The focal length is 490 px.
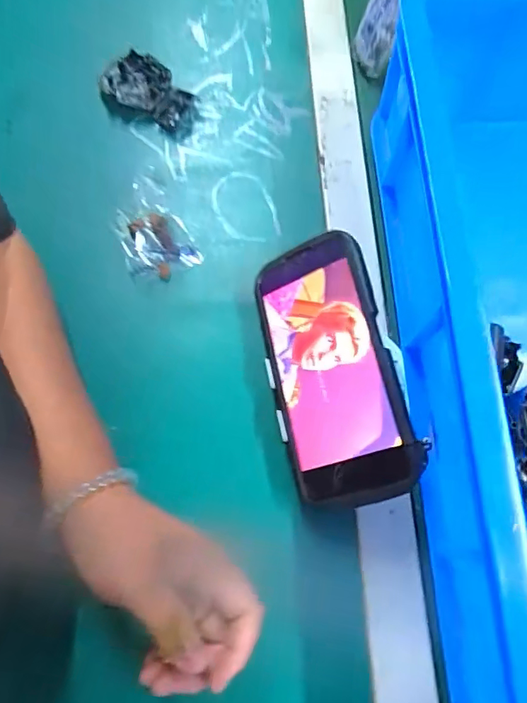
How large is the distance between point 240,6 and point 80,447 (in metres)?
0.430

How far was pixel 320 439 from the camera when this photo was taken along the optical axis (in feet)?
1.031

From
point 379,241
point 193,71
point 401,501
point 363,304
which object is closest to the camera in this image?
point 363,304

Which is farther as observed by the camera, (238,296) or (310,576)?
(238,296)

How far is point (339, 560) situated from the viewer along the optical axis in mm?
330

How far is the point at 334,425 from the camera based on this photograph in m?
0.311

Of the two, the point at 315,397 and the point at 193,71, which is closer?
the point at 315,397

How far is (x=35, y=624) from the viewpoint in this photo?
29.9 cm

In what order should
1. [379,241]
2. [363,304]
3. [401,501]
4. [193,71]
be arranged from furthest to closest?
[193,71] → [379,241] → [401,501] → [363,304]

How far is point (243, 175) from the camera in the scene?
412mm

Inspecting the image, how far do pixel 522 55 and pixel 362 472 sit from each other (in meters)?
0.338

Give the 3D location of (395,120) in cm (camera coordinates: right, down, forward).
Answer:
(11.6, -20.2, 41.8)

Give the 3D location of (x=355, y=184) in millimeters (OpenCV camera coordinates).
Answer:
(80, -142, 411)

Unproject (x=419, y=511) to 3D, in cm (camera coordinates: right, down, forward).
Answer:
(11.2, 11.4, 34.3)

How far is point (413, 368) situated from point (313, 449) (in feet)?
0.345

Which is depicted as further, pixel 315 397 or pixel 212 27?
pixel 212 27

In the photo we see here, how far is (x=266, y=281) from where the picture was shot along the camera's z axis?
35.2 centimetres

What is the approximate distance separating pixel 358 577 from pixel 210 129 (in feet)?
1.223

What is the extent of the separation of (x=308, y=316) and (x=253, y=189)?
5.66 inches

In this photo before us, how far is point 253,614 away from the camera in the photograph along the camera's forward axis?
0.268 metres

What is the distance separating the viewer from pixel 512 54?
36.0 centimetres

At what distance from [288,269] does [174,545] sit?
0.190 m

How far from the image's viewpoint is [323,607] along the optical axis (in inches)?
12.82
